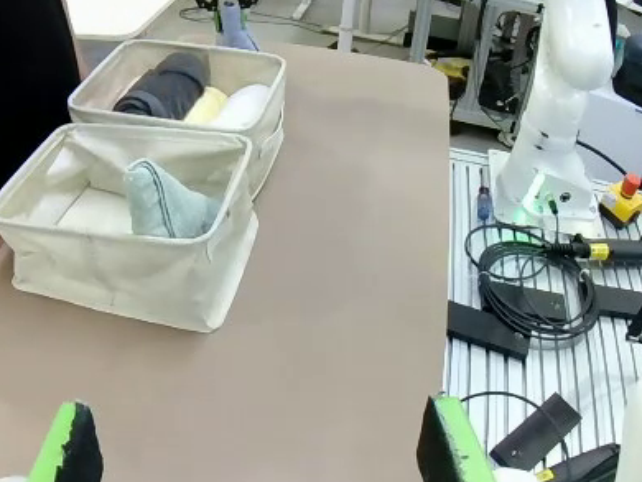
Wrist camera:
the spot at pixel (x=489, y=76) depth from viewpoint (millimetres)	2900
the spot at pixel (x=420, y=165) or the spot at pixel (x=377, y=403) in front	spot at pixel (x=377, y=403)
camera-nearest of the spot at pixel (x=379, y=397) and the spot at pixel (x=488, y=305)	spot at pixel (x=379, y=397)
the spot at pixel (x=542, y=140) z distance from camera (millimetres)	1039
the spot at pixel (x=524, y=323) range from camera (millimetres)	904
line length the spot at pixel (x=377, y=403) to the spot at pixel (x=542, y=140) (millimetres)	646
